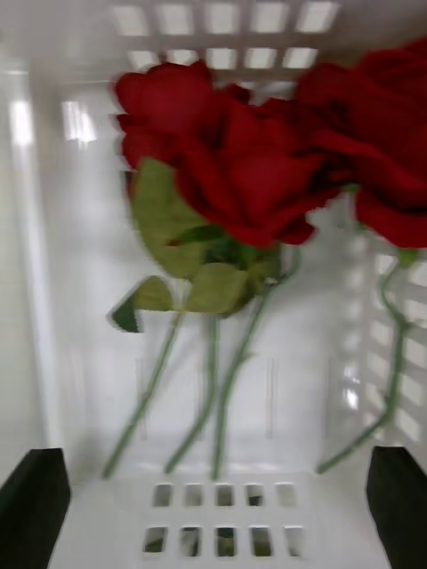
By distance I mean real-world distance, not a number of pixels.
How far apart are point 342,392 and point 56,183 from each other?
0.913 feet

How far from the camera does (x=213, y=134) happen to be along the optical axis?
0.198 metres

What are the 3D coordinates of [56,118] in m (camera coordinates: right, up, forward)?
(-0.110, 0.120, 0.249)

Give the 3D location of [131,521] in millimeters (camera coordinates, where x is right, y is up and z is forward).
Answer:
(-58, -176, 259)

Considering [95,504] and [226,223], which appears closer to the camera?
[226,223]

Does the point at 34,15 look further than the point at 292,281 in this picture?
No

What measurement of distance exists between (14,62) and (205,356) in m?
0.244

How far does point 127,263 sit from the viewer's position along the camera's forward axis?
0.274m

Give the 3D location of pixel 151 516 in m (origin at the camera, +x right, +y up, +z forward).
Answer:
(-0.043, -0.176, 0.263)

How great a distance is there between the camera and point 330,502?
10.91 inches

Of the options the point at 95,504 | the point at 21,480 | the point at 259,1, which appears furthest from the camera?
the point at 95,504

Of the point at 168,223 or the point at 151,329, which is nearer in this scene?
the point at 168,223

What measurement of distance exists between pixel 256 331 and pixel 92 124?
0.658 feet

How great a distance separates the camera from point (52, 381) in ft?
0.848

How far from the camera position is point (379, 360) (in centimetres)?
27.1

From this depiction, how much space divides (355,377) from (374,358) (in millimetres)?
24

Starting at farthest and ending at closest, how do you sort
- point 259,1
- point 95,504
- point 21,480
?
point 95,504 > point 259,1 > point 21,480

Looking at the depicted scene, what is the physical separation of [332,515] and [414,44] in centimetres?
31.8

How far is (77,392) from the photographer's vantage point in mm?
286

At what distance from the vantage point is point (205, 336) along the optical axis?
28.4 centimetres

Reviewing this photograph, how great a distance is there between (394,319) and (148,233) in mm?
185

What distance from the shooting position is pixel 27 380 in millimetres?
303

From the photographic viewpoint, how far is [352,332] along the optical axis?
28.1 centimetres
